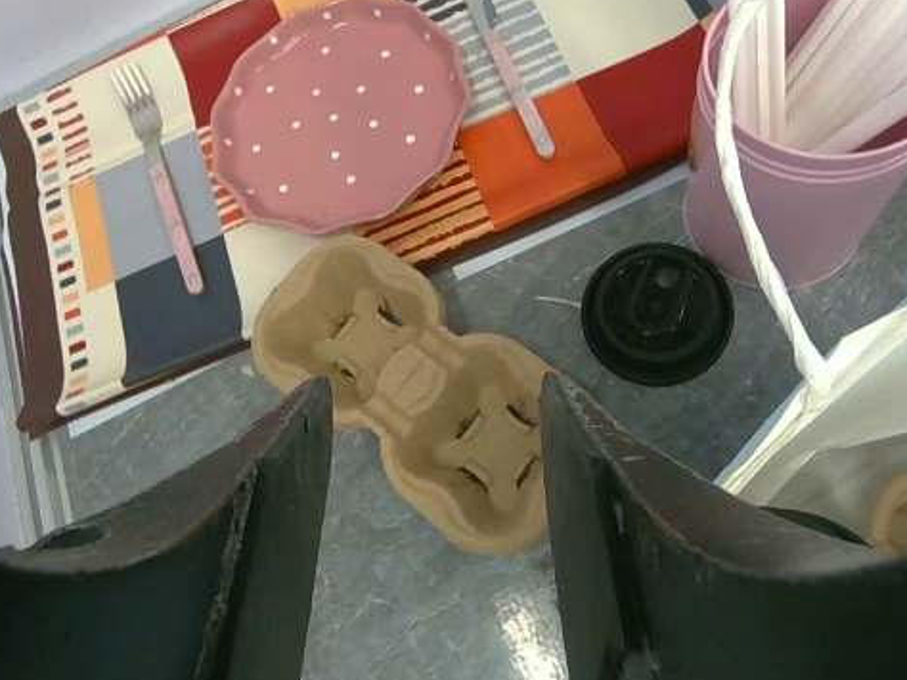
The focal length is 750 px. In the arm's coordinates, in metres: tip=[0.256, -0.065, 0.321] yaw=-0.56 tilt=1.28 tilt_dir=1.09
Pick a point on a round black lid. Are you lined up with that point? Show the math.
Round black lid: pixel (655, 305)
Where the gripper would land, going straight down: (572, 531)
Offset right in the picture ≈ 0.058 m
Offset up in the picture ≈ 0.125 m
Picture right, in the arm's axes = (cos(yaw), sin(yaw)) = (cos(-0.56), sin(-0.56)) = (0.847, -0.531)
Picture up, in the arm's axes = (-sin(yaw), cos(yaw)) = (0.531, 0.847)
Move = offset right × picture right + offset up × picture up = 0.058 × (0.847, -0.531) + 0.125 × (0.531, 0.847) = (0.116, 0.075) m
Target = tip + move = (0.256, -0.065) + (0.116, 0.075) = (0.372, 0.010) m
Length of the move = √(0.116² + 0.075²) = 0.138 m
Lined up (within 0.02 m)? 0.138 ≥ 0.02, so no
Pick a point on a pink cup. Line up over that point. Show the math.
Pink cup: pixel (818, 204)
Where the gripper would land, going straight down: (572, 531)
Offset right in the picture ≈ 0.131 m
Offset up in the picture ≈ 0.130 m
Picture right, in the arm's axes = (cos(yaw), sin(yaw)) = (cos(-0.56), sin(-0.56)) = (0.847, -0.531)
Picture up, in the arm's axes = (-sin(yaw), cos(yaw)) = (0.531, 0.847)
Move = offset right × picture right + offset up × picture up = 0.131 × (0.847, -0.531) + 0.130 × (0.531, 0.847) = (0.180, 0.041) m
Target = tip + move = (0.256, -0.065) + (0.180, 0.041) = (0.436, -0.024) m
Length of the move = √(0.180² + 0.041²) = 0.185 m
Lined up before moving (within 0.02 m)? 0.185 ≥ 0.02, so no
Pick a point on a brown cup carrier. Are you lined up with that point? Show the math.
Brown cup carrier: pixel (446, 399)
Where the gripper would land, going straight down: (572, 531)
Offset right in the picture ≈ -0.062 m
Offset up in the picture ≈ 0.069 m
Picture right, in the arm's axes = (cos(yaw), sin(yaw)) = (cos(-0.56), sin(-0.56)) = (0.847, -0.531)
Picture up, in the arm's axes = (-sin(yaw), cos(yaw)) = (0.531, 0.847)
Move = offset right × picture right + offset up × picture up = -0.062 × (0.847, -0.531) + 0.069 × (0.531, 0.847) = (-0.016, 0.091) m
Target = tip + move = (0.256, -0.065) + (-0.016, 0.091) = (0.240, 0.026) m
Length of the move = √((-0.016)² + 0.091²) = 0.092 m
Lined up (within 0.02 m)? 0.092 ≥ 0.02, so no
